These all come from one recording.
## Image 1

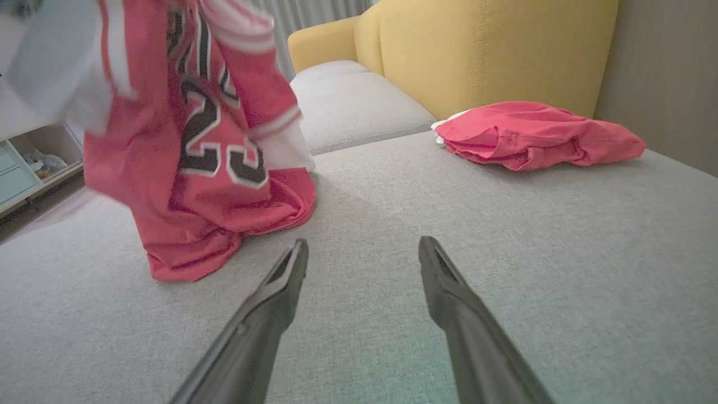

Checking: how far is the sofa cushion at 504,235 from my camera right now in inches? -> Approximately 8.6 inches
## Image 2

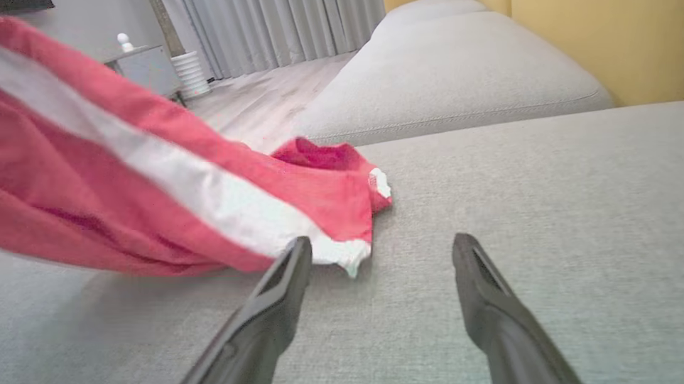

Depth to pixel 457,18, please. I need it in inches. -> Approximately 49.3 inches
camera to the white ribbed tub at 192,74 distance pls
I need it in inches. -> Approximately 126.9 inches
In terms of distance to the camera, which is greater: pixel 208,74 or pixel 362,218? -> Pixel 208,74
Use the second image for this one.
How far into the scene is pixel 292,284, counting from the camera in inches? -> Approximately 3.5 inches
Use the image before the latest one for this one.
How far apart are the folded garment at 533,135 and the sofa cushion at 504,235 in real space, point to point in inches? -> Approximately 4.5 inches
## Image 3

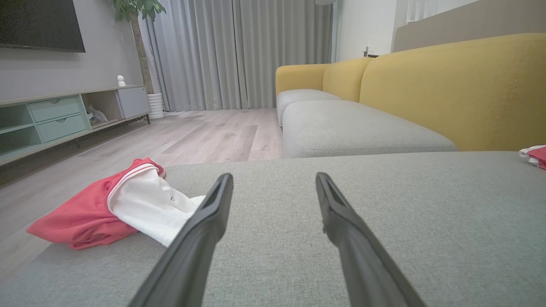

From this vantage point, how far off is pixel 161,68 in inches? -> Approximately 135.7 inches
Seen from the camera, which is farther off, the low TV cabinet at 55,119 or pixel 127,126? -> Pixel 127,126
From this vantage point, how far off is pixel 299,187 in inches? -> Approximately 13.4 inches
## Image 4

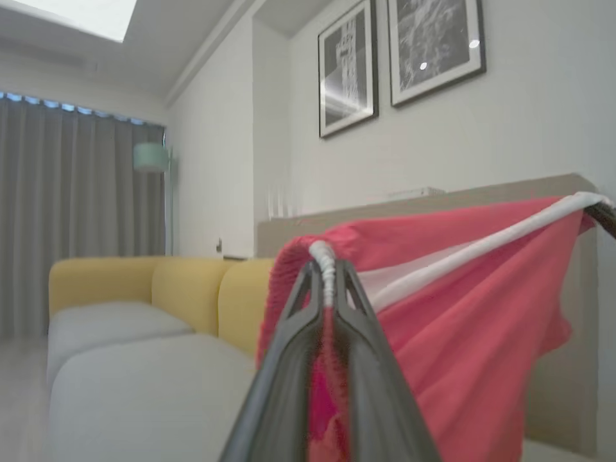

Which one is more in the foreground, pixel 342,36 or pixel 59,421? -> Pixel 59,421
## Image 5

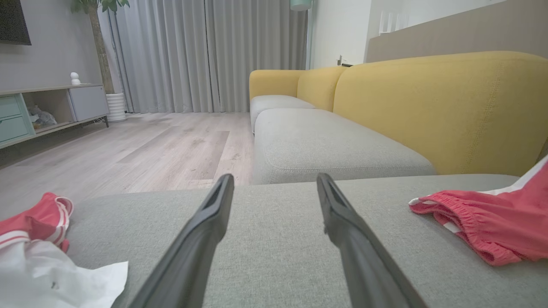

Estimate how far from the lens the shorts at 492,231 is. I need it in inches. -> Approximately 8.5 inches
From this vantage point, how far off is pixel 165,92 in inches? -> Approximately 131.1 inches
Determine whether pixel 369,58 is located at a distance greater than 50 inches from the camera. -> Yes
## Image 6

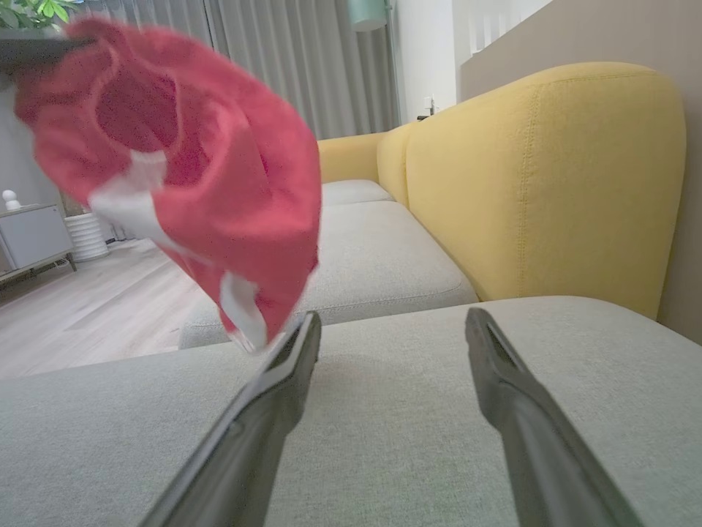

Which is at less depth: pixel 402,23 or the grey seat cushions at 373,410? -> The grey seat cushions at 373,410
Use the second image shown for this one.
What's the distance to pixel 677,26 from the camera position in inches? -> Approximately 16.5 inches
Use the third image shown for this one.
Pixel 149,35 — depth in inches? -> Approximately 128.2 inches
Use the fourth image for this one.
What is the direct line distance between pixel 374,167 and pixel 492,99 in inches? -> Approximately 22.2 inches
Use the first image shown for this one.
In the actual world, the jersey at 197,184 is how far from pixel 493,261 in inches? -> Approximately 9.1 inches
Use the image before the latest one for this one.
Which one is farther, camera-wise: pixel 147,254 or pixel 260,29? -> Pixel 260,29
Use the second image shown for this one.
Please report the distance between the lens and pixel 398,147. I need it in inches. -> Approximately 14.9 inches
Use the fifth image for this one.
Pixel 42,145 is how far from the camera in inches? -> Approximately 71.0 inches
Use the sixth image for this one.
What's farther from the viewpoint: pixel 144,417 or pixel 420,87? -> Pixel 420,87
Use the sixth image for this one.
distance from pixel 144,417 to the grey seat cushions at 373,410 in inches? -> Approximately 8.1 inches
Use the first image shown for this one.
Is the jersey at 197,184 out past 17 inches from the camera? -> No
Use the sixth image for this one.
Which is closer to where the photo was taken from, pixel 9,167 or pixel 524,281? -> Pixel 524,281
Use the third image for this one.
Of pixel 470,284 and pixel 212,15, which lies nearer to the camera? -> Pixel 470,284
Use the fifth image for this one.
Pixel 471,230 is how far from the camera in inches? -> Approximately 8.9 inches
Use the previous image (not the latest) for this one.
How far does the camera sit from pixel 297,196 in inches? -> Approximately 14.4 inches
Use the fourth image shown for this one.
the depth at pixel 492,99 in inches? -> Approximately 43.0 inches
